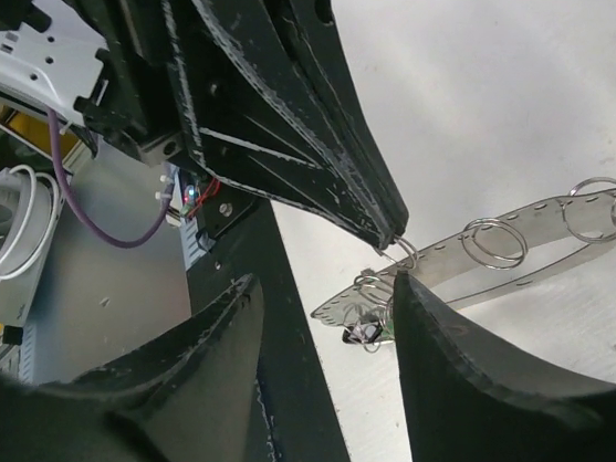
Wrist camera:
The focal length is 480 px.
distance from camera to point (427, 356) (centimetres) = 9.6
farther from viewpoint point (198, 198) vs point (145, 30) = point (198, 198)
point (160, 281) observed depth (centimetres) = 52.4
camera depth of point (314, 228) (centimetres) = 39.4
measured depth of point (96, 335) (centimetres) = 57.7
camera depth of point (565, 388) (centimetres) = 6.2
